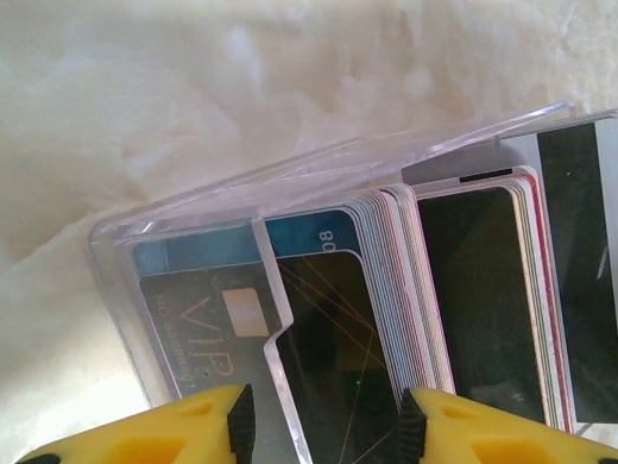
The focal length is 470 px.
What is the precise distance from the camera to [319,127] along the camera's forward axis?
6.02 inches

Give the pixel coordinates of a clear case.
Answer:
(189, 205)

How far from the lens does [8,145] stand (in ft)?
0.327

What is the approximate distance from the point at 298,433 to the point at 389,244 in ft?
0.147

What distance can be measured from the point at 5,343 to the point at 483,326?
0.105m

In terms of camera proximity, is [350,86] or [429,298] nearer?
[429,298]

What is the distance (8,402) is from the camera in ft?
0.328

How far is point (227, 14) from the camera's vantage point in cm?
13.1

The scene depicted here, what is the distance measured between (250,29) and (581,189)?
0.100m

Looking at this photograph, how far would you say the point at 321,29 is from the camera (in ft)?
0.502

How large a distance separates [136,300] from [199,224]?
0.032 meters

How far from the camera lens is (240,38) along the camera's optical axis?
13.4 cm

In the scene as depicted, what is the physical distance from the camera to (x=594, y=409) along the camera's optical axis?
0.124m

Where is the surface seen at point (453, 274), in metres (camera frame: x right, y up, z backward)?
(0.033, -0.010, -0.106)

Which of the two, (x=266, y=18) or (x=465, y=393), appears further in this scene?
(x=266, y=18)

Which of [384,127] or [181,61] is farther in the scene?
[384,127]

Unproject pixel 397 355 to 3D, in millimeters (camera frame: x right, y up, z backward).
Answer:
(18, -24, -92)

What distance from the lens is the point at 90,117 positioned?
11.0 centimetres
